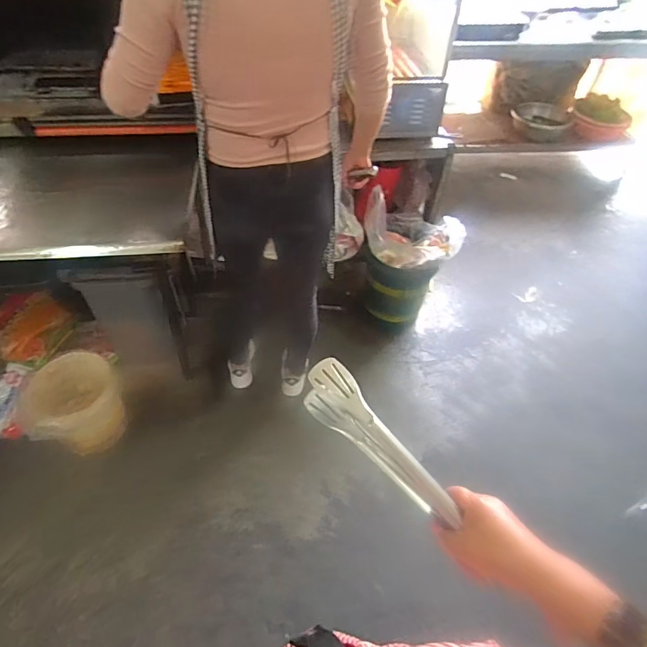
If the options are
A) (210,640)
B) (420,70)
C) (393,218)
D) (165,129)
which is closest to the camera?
(210,640)

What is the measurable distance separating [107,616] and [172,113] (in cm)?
152.0

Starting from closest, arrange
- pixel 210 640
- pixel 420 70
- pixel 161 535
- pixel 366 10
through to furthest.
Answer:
pixel 366 10, pixel 210 640, pixel 161 535, pixel 420 70

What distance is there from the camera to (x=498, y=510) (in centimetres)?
45.8

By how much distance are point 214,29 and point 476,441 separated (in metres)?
1.638

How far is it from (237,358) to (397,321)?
0.713 meters

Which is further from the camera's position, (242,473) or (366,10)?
(242,473)

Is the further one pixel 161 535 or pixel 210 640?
pixel 161 535

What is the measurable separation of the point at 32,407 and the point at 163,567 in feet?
2.165

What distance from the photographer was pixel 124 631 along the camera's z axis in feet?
3.820

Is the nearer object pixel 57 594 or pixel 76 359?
pixel 57 594

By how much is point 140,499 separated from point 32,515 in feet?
1.118

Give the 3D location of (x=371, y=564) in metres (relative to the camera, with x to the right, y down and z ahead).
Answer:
(0.140, 0.711, 1.311)

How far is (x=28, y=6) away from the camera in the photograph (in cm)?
140.9

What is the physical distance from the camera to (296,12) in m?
0.784

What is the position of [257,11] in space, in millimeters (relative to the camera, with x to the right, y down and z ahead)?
(-120, -570, 770)

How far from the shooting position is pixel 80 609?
120.2cm

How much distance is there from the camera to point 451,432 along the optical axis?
1.795 m

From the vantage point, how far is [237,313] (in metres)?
1.608

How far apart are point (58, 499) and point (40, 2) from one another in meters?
1.685

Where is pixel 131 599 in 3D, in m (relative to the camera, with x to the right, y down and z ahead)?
(-0.538, 0.774, 1.215)

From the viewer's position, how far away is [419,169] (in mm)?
1967

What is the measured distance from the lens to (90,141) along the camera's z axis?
158.0 centimetres
